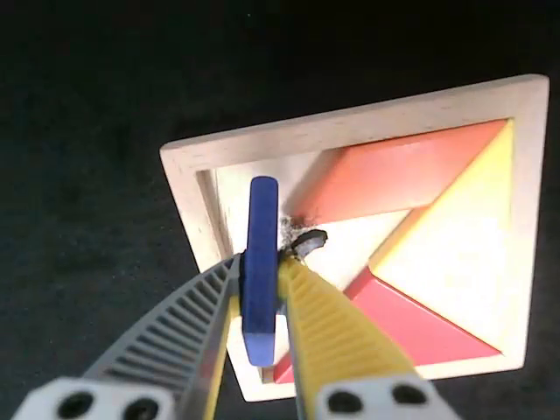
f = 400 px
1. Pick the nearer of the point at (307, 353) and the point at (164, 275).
the point at (307, 353)
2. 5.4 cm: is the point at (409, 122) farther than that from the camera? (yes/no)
yes
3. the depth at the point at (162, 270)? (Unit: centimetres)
roughly 15.6 cm
